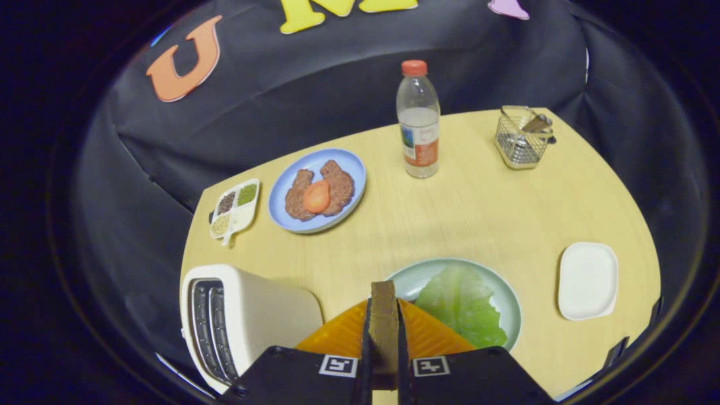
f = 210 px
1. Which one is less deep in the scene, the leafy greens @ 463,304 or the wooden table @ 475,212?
The leafy greens.
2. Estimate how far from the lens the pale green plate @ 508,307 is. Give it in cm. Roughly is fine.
18 cm.
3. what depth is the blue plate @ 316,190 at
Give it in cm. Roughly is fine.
39 cm.
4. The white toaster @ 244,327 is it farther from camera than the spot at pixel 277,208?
Nope.
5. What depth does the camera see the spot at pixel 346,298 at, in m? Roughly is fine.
0.27 m.
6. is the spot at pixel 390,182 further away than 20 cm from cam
Yep.
